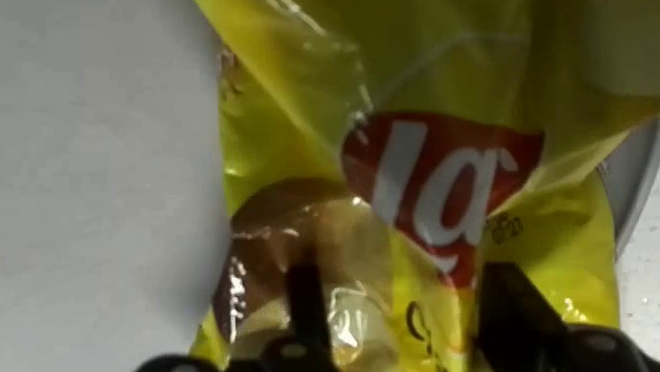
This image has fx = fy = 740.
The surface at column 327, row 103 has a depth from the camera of 129 millimetres.
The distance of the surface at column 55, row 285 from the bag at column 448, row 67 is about 126 millimetres.
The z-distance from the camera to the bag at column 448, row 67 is 125 millimetres.
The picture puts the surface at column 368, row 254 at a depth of 160 millimetres.
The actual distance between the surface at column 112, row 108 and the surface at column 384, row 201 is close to 76 millimetres.
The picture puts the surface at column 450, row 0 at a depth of 123 millimetres.
